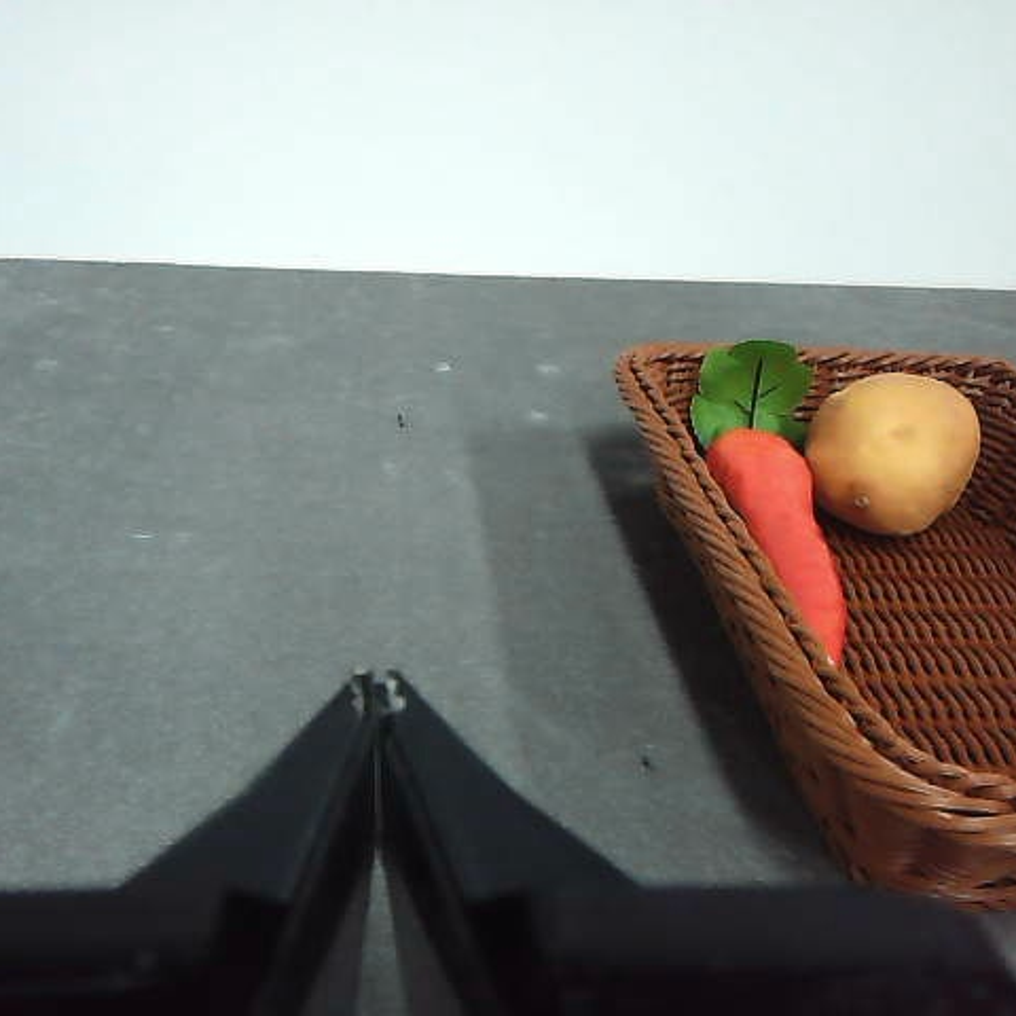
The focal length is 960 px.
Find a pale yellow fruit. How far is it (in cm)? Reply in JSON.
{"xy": [892, 449], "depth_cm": 38.0}
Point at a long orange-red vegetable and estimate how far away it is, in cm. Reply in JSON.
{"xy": [758, 470], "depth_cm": 38.5}
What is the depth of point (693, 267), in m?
0.77
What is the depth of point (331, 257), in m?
0.75
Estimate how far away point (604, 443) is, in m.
0.51
